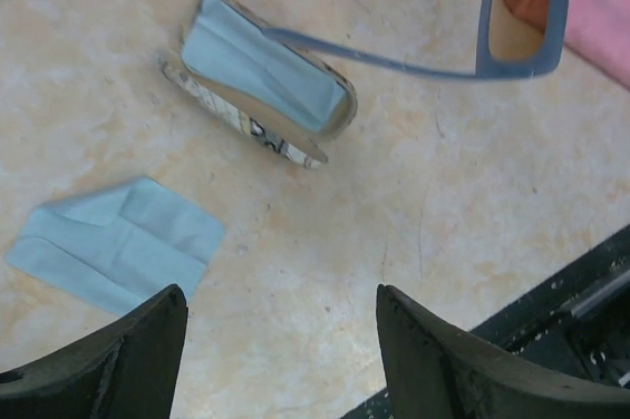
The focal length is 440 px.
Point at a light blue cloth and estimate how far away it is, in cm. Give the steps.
Pixel: (113, 245)
Edges: (47, 203), (195, 285)
Apparent size = √((195 − 47)² + (285 − 203)²) = 169 px
Physical size ≈ 12.8 cm
Distance = focal length × physical size / apparent size = 440 × 12.8 / 169 = 33.3 cm
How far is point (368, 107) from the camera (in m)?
0.414
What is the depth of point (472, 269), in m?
0.420
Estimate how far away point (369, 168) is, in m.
0.406
